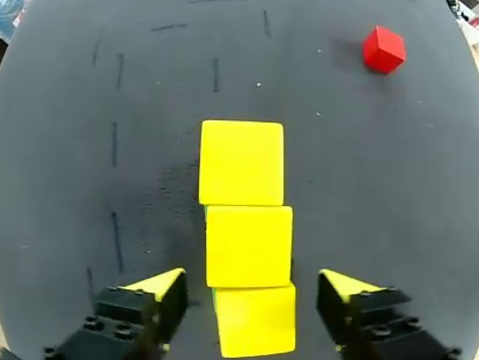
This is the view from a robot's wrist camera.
After a left-right flip of the picture, where would the red cube seen at column 383, row 44 sit relative to the yellow cube seen at column 242, row 153: left or right? Answer: Left.
If a robot used the red cube seen at column 383, row 44's position as its estimate of where the yellow cube seen at column 242, row 153 is, which way would that estimate be off in the image, right or left? Answer: Right.
